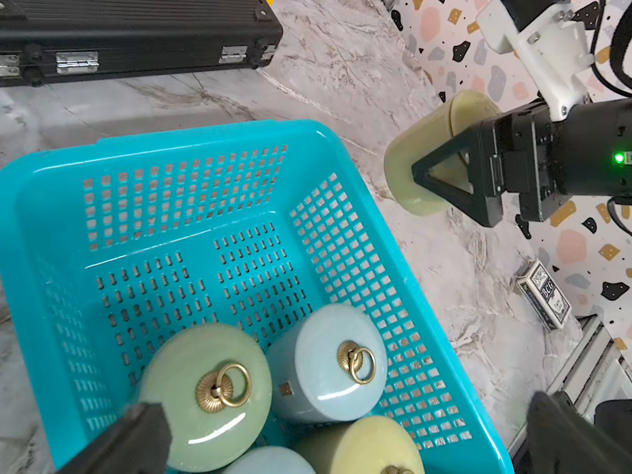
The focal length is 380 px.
end effector approach distance the yellow-green tea canister at (416, 141) (cm) = 25.1
the pale green canister at (204, 396) from gripper fingertips (cm) = 15.9
the yellow-green tea canister at (416, 141) offset from gripper (L/R) (cm; use signs: + is right) = +5.8
